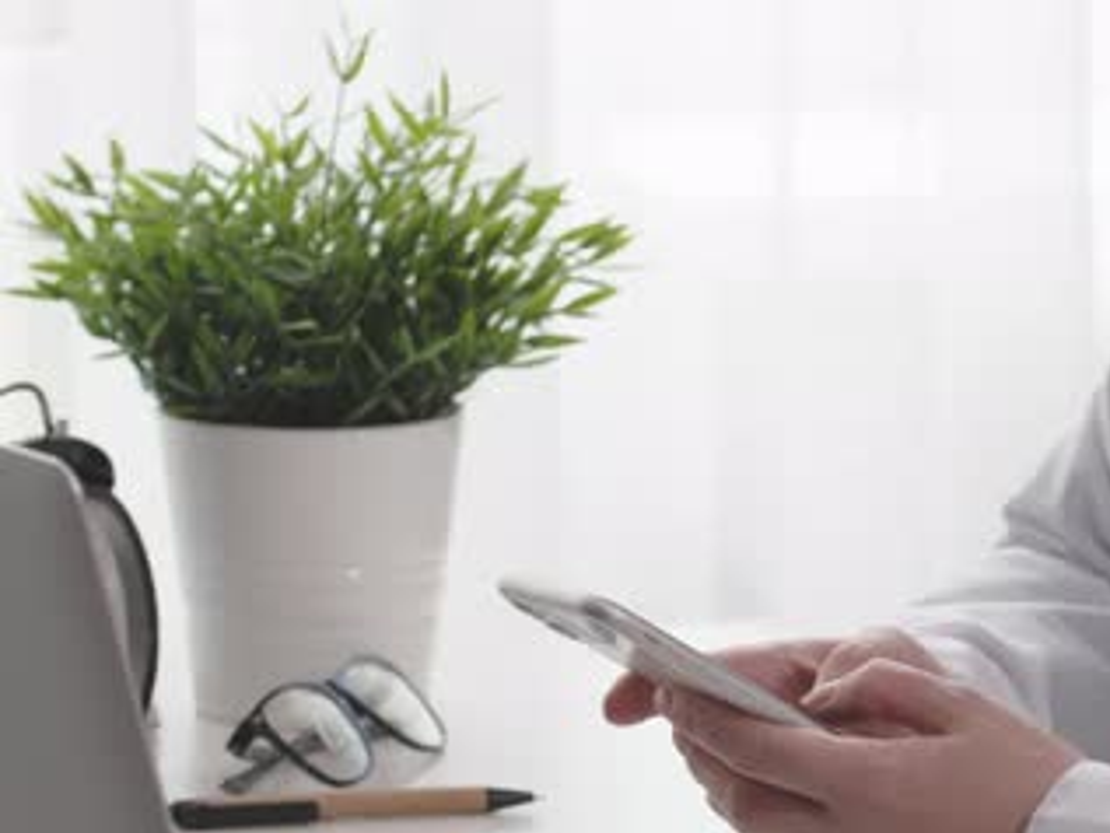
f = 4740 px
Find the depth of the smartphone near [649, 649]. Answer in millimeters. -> 1701 millimeters
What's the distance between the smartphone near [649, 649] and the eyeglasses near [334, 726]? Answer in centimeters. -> 37.0 centimeters
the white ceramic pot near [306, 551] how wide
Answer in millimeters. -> 144 millimeters
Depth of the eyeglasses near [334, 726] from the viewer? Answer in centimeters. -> 203.1 centimeters
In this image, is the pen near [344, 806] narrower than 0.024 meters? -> yes
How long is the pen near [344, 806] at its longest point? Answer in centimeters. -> 14.8 centimeters
